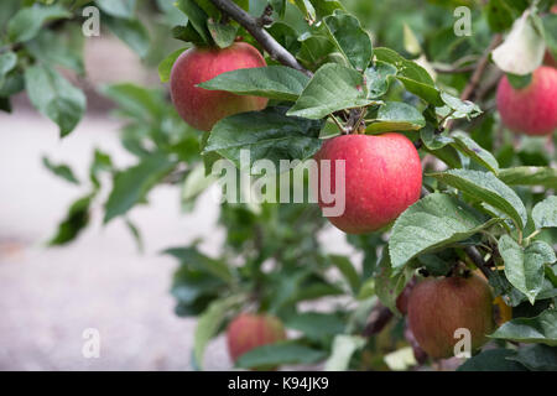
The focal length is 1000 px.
the surface at (241, 136) depth estimate: 66.4 centimetres
the green leaf seen at (265, 136) camera depth: 67.7 centimetres
range the green leaf seen at (265, 136) to the ripe red apple seen at (371, 178): 7.8 centimetres
camera depth of the ripe red apple seen at (371, 178): 66.7 centimetres
the surface at (463, 220) ↔ the surface at (444, 217) distance: 1.7 centimetres
the surface at (444, 217) range from camera: 66.1 centimetres
